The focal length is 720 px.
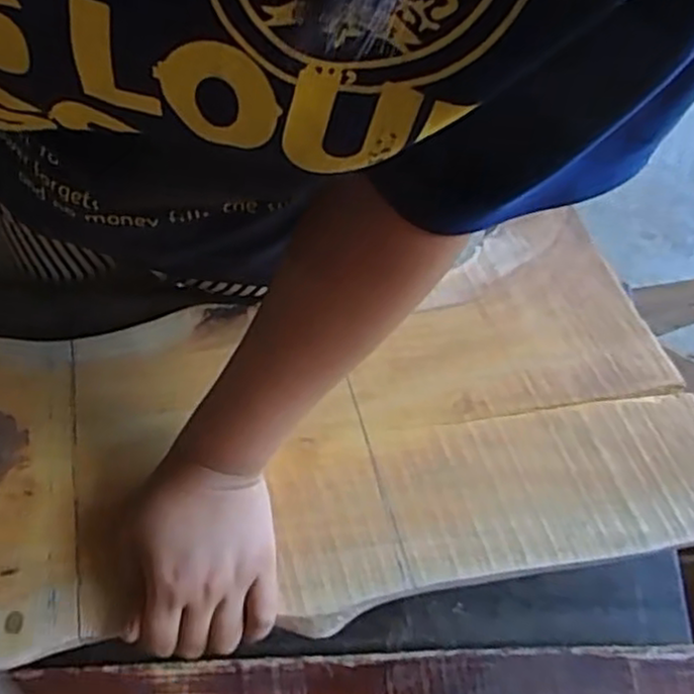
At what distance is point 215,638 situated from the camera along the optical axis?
1.332 ft

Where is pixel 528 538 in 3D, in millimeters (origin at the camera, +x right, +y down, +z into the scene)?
(110, 119, 462)

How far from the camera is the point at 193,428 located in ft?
1.37

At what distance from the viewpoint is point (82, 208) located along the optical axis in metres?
0.37

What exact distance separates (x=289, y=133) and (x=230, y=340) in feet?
1.07

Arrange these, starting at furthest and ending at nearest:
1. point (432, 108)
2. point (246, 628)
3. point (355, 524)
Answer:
point (355, 524) → point (246, 628) → point (432, 108)

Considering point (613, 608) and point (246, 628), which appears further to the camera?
point (613, 608)

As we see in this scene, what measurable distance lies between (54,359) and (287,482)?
0.20m

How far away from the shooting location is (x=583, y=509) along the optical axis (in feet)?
1.56

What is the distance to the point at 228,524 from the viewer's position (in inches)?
16.35

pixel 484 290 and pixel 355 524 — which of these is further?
pixel 484 290

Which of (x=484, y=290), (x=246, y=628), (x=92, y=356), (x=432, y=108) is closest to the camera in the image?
(x=432, y=108)

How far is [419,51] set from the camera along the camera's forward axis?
0.19 metres

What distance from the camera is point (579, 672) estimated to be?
493 mm

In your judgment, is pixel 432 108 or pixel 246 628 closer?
pixel 432 108

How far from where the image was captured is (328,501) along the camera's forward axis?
0.46 m

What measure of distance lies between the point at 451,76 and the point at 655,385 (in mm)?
400

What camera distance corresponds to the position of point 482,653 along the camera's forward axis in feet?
1.62

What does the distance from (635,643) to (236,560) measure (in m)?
0.29

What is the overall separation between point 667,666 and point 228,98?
0.47 m

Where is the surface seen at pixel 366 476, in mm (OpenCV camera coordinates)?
(11, 85, 477)

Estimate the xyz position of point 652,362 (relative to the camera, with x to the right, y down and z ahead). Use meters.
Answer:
(0.216, 0.011, 0.544)

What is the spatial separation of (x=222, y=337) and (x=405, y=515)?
184 millimetres
